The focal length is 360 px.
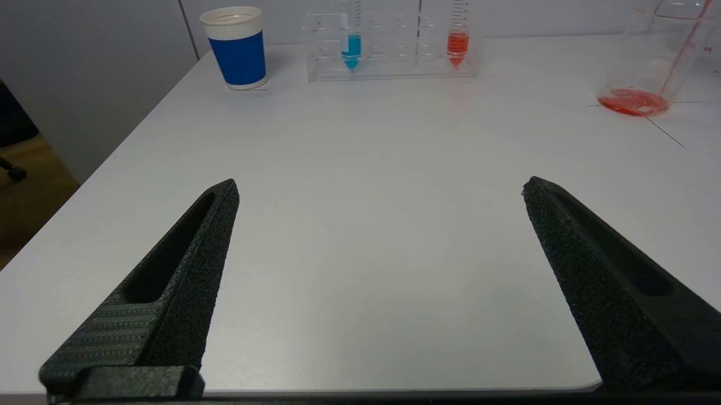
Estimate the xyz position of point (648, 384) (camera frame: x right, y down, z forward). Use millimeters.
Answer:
(55, 35, 68)

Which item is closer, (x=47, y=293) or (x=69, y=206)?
(x=47, y=293)

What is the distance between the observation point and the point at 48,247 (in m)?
0.305

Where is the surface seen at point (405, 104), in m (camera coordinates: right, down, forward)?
(0.062, -0.122, 0.464)

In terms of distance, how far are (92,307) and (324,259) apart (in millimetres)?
170

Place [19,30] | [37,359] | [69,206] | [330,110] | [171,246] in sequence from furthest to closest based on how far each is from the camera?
[19,30]
[330,110]
[69,206]
[37,359]
[171,246]

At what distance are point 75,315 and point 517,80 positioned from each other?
1.822 ft

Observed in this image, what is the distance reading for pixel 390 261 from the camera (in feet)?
0.908

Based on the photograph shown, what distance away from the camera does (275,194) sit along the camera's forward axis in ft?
1.124

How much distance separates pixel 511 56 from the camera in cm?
57.7

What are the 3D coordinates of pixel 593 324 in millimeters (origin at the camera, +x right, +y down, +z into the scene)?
(56, 29, 85)

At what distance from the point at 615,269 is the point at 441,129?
35.4 centimetres

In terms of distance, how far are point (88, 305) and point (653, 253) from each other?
0.423 m

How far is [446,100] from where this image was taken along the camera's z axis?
469mm

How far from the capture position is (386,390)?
20.8 centimetres

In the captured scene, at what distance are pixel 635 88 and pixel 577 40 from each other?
0.249 m

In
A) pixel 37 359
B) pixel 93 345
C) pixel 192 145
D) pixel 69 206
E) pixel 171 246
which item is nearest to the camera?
pixel 93 345

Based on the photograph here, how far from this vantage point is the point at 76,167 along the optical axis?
0.957m

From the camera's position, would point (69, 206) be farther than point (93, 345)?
Yes

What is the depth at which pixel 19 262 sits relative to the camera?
29.3 centimetres

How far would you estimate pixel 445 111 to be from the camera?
0.448m

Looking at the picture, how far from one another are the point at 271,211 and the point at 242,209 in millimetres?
27

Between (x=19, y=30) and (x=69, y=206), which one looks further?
(x=19, y=30)
